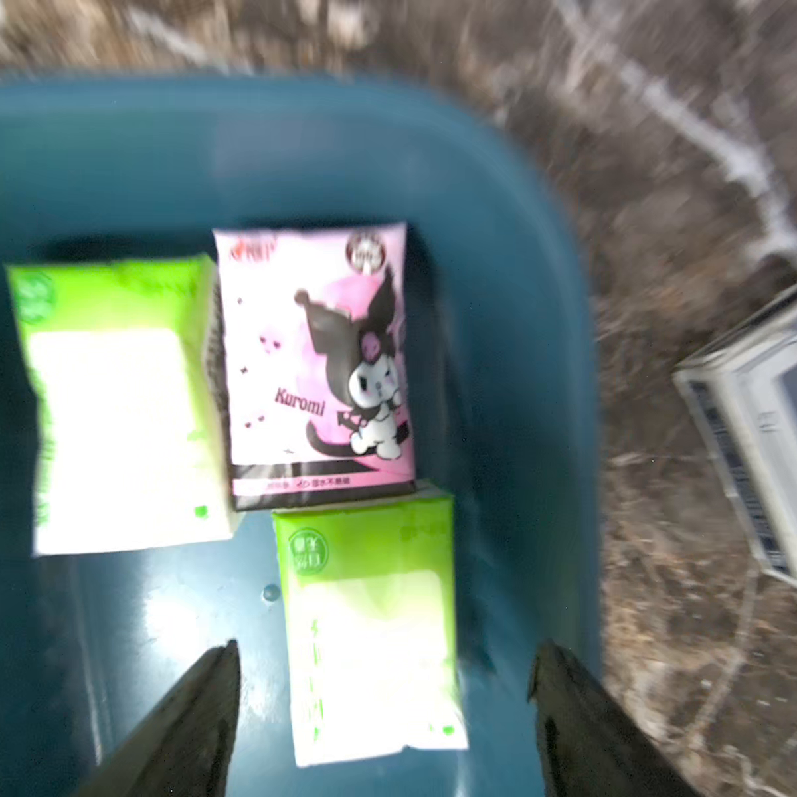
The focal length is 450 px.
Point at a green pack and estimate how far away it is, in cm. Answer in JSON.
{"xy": [115, 322], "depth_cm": 11.3}
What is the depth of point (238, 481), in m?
0.124
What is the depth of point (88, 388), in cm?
11.3
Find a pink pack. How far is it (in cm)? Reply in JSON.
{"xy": [314, 289], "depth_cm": 12.0}
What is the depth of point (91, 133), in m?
0.087
